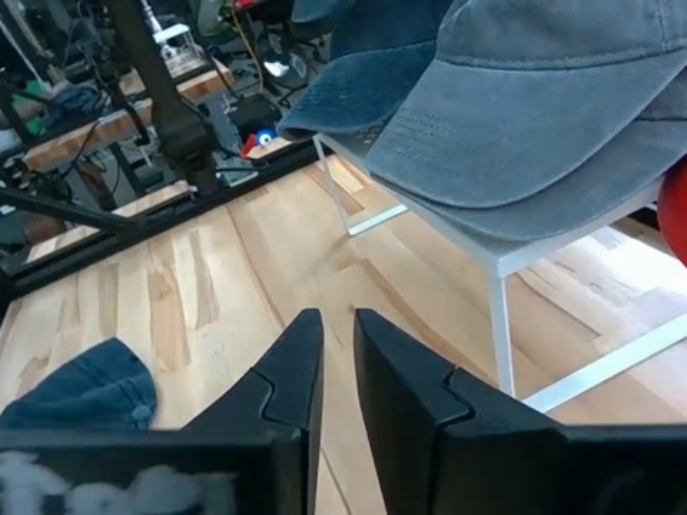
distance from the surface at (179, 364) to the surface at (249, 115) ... 2223 millimetres
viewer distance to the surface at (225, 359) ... 469 millimetres
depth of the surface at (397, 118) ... 264 millimetres
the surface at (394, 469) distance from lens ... 83 millimetres
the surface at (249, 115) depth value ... 2492 millimetres
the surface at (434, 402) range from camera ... 67 millimetres
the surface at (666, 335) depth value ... 363 millimetres
